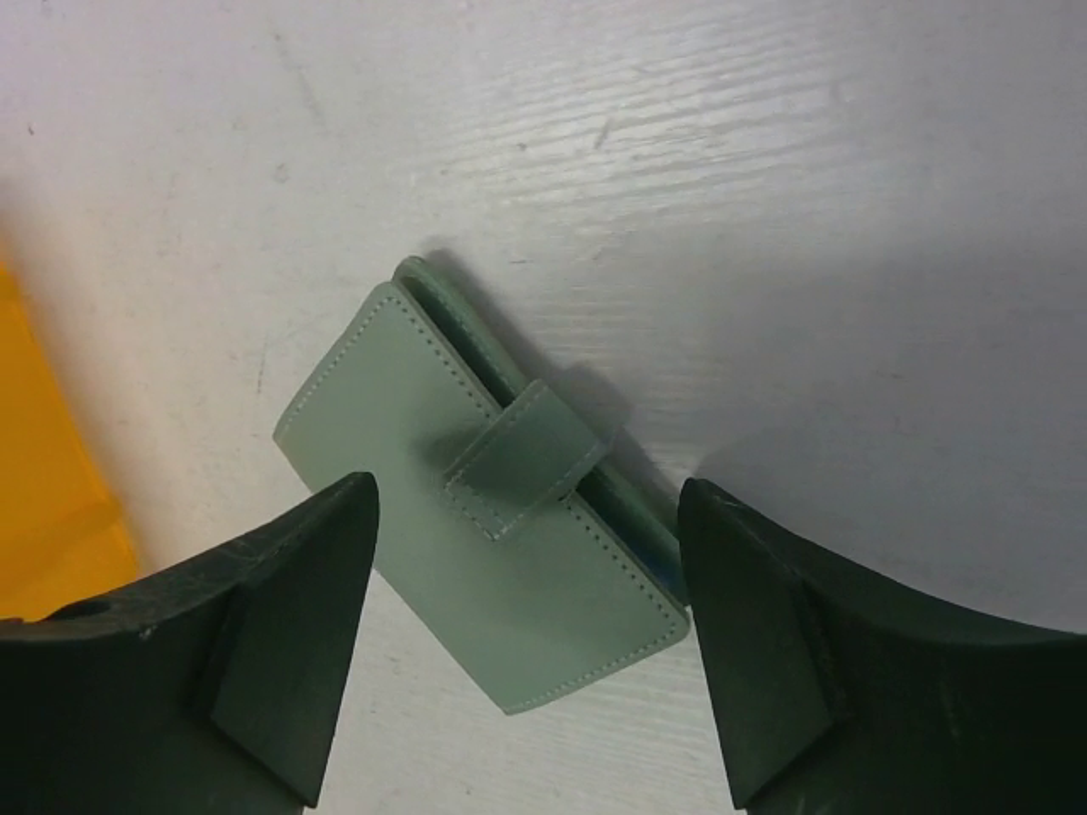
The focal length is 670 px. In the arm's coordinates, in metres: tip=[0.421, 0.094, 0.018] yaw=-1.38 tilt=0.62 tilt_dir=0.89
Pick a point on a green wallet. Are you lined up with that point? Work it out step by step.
Green wallet: at (537, 564)
Spot straight below the gripper: (527, 488)
Gap right in the picture ≈ 0.001 m
Gap up in the picture ≈ -0.023 m
Picture right, in the arm's axes = (cos(yaw), sin(yaw)) = (cos(-1.38), sin(-1.38)) = (0.190, -0.982)
Picture up, in the arm's axes = (-sin(yaw), cos(yaw)) = (0.982, 0.190)
Move = gap right * picture right + gap up * picture up = 0.001 * (0.190, -0.982) + (-0.023) * (0.982, 0.190) = (-0.022, -0.005) m
Target = tip + move = (0.421, 0.094) + (-0.022, -0.005) = (0.399, 0.089) m
Length of the move = sqrt((-0.022)^2 + (-0.005)^2) = 0.023 m
Lined up (within 0.02 m)? 0.023 >= 0.02, so no
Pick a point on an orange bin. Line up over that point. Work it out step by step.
Orange bin: at (65, 544)
Spot straight below the gripper: (527, 488)
Gap right in the picture ≈ -0.185 m
Gap up in the picture ≈ -0.067 m
Picture right, in the arm's axes = (cos(yaw), sin(yaw)) = (cos(-1.38), sin(-1.38)) = (0.190, -0.982)
Picture up, in the arm's axes = (-sin(yaw), cos(yaw)) = (0.982, 0.190)
Move = gap right * picture right + gap up * picture up = -0.185 * (0.190, -0.982) + (-0.067) * (0.982, 0.190) = (-0.101, 0.169) m
Target = tip + move = (0.421, 0.094) + (-0.101, 0.169) = (0.320, 0.263) m
Length of the move = sqrt((-0.101)^2 + 0.169^2) = 0.197 m
Already lined up (within 0.02 m)? 0.197 >= 0.02, so no
